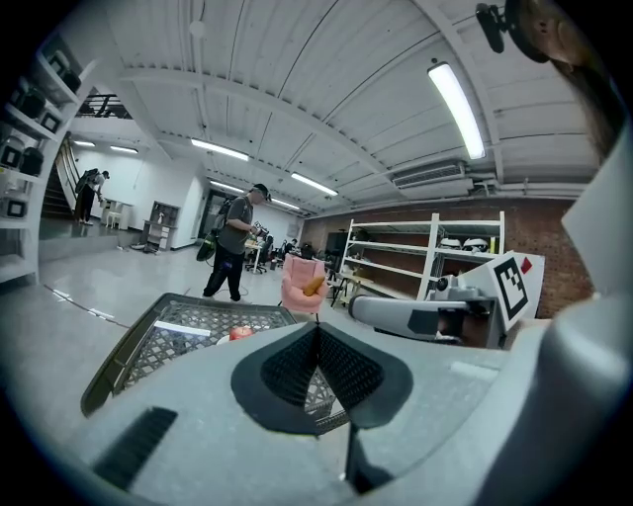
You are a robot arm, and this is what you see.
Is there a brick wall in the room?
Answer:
Yes, there is a brick wall on the right side of the room.
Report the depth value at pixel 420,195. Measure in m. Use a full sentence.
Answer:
The range from the camera to pixel 420,195 is 2.69 m.
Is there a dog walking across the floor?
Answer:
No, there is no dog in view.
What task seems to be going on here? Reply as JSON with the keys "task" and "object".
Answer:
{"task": "seems to be picking up or placing an item at a basket", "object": "a small red item"}
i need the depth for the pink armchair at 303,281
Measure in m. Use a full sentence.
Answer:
The depth of the pink armchair at 303,281 is 2.31 m.
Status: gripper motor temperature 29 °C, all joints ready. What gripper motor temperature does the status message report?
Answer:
29 °C
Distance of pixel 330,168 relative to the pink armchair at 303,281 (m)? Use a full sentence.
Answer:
Measured point to point, the pink armchair at 303,281 and pixel 330,168 are 2.63 m apart.
